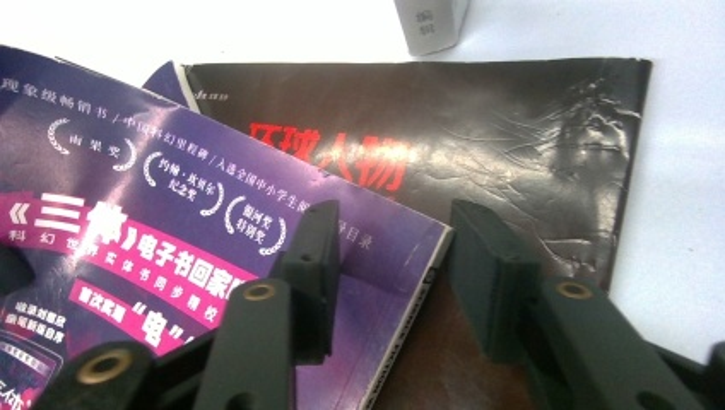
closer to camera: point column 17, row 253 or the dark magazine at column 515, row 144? the dark magazine at column 515, row 144
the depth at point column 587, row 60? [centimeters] 10.6 centimeters
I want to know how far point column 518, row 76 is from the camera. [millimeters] 115 millimeters
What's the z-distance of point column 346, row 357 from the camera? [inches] 3.7 inches
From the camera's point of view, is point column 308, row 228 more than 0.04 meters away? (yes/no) yes
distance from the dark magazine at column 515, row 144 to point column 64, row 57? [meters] 0.344 meters
